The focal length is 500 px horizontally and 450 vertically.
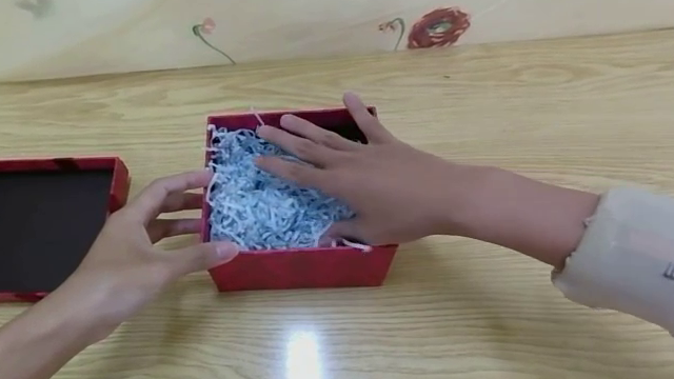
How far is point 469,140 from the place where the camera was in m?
0.542

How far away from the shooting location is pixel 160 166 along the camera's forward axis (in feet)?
1.676

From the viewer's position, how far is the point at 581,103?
0.574 meters

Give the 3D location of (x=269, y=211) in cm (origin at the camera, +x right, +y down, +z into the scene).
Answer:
(-5.5, 1.9, 40.1)

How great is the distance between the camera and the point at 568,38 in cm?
62.5

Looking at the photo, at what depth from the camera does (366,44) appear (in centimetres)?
60.2

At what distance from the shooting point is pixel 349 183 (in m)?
0.352

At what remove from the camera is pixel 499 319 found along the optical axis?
0.444m

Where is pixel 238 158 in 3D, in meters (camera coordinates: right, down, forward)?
(-0.088, -0.030, 0.433)

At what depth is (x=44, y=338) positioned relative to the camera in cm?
26.8

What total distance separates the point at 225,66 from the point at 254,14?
0.288 feet

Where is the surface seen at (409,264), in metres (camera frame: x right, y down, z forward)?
(0.064, 0.075, 0.463)

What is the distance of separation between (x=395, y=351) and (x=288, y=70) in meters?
0.367

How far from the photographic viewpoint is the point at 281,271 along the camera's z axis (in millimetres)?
396

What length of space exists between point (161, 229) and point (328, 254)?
0.138 metres

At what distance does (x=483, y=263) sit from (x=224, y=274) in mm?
231

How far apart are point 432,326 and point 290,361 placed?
123 mm
